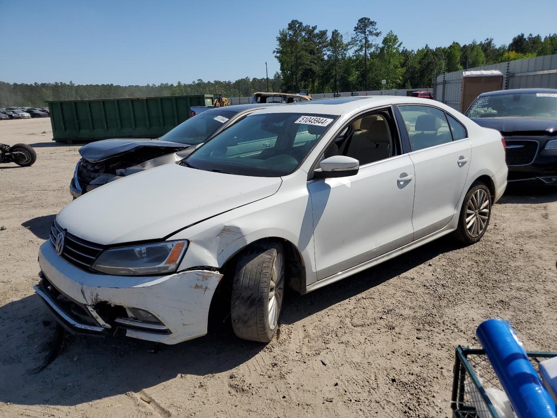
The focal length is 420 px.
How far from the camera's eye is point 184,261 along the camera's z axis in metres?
2.59

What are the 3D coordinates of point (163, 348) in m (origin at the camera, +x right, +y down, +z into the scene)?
(-0.85, 1.03, 3.12)

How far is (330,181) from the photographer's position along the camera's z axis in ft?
10.9

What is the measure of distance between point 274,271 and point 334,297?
1.07 m

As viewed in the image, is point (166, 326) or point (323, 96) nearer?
point (166, 326)

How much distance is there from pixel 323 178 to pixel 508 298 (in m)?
1.98

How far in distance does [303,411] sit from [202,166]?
7.09 feet

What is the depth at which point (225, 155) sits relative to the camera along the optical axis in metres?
3.87

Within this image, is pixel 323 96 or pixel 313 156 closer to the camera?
pixel 313 156

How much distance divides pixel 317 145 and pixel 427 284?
1763mm

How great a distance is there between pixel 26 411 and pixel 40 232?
405 cm

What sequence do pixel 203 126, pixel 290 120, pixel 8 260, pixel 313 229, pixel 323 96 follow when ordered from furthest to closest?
pixel 323 96 → pixel 203 126 → pixel 8 260 → pixel 290 120 → pixel 313 229

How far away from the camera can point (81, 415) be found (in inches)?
96.7

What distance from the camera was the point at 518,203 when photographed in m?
6.74

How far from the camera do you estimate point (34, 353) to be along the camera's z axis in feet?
10.1

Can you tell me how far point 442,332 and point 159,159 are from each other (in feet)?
13.5

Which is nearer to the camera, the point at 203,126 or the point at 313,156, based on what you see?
the point at 313,156

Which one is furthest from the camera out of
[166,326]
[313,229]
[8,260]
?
[8,260]

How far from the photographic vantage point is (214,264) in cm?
267

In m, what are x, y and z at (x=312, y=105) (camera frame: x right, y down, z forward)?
(0.33, -1.00, 4.11)

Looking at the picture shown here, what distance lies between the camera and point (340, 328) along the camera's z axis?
332 centimetres

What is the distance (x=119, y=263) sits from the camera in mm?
2613

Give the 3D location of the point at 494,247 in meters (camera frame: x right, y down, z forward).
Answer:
(2.48, 0.44, 4.86)
